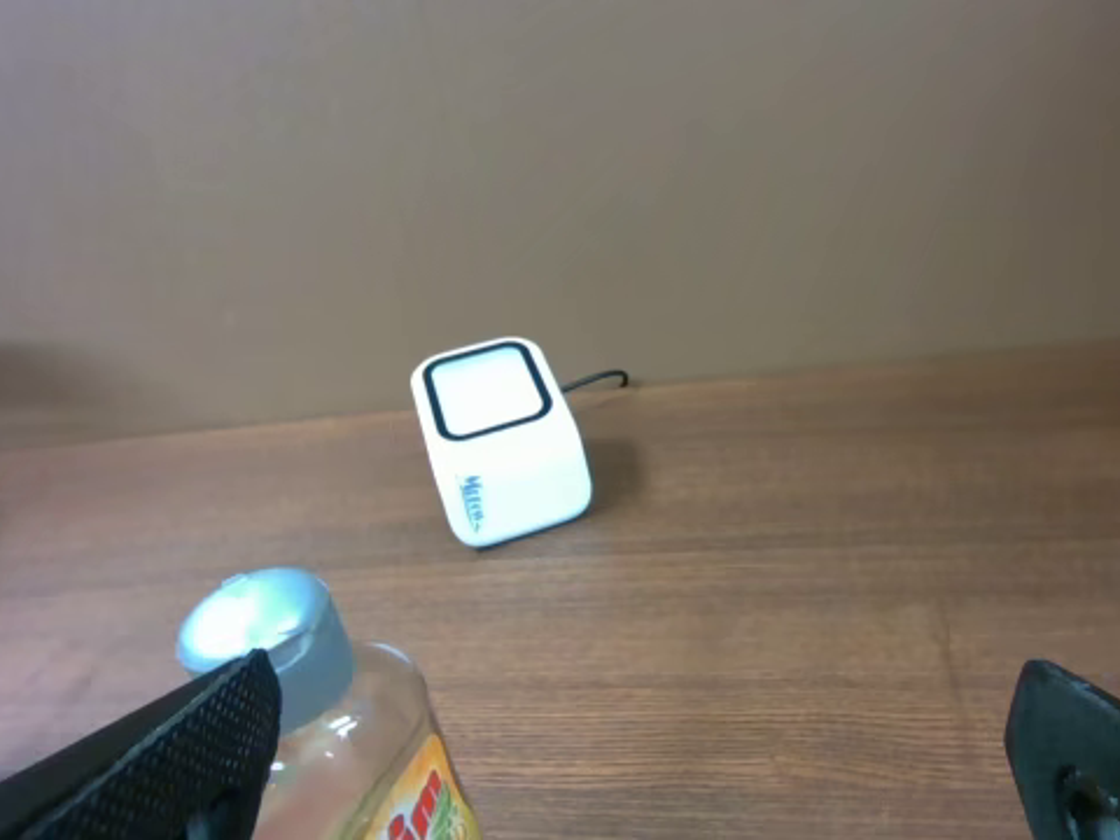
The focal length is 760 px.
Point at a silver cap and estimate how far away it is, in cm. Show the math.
Location: (269, 610)
Opposite edges: (208, 596), (348, 685)
Span in pixels = sqrt((348 - 208)^2 + (685 - 596)^2) = 166 px
Real span: about 3.6 cm
Distance from the camera = focal length * real span / span in pixels = 760 * 3.6 / 166 = 16.5 cm
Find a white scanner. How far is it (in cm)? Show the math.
Location: (502, 439)
Opposite edges: (429, 459), (573, 418)
Span in pixels = sqrt((573 - 429)^2 + (459 - 418)^2) = 150 px
Real span: about 8.9 cm
Distance from the camera = focal length * real span / span in pixels = 760 * 8.9 / 150 = 45.1 cm
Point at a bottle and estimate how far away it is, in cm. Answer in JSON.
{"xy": [362, 782], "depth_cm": 16.9}
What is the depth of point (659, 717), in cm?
32.4
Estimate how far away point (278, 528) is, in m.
0.521
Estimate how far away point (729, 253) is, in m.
0.577
